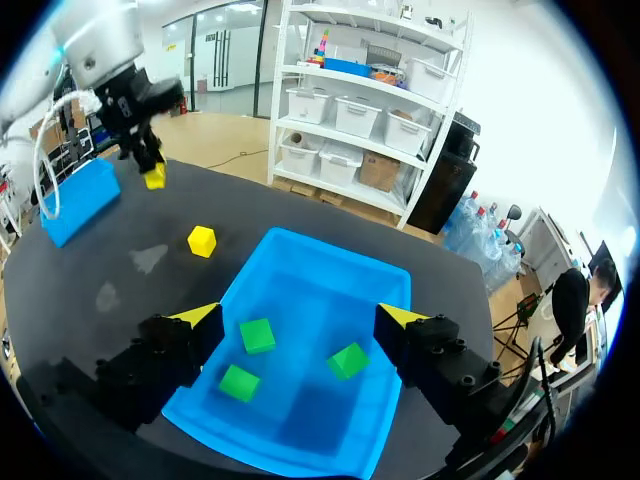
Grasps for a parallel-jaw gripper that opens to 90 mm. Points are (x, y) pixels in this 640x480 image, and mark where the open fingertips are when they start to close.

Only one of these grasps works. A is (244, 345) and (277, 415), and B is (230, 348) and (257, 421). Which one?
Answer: B

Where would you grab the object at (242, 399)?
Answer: [[219, 372], [266, 396]]

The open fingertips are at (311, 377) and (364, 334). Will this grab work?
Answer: Yes

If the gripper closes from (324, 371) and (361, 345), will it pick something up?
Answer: Yes

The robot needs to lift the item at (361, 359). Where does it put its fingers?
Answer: [[325, 375], [363, 347]]

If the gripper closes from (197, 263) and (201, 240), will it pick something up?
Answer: No

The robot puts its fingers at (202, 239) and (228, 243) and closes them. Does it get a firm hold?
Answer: No

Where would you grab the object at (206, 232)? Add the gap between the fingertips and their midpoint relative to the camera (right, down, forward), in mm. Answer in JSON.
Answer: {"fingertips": [[187, 248], [212, 254]], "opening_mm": 44, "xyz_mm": [-156, 26, 278]}

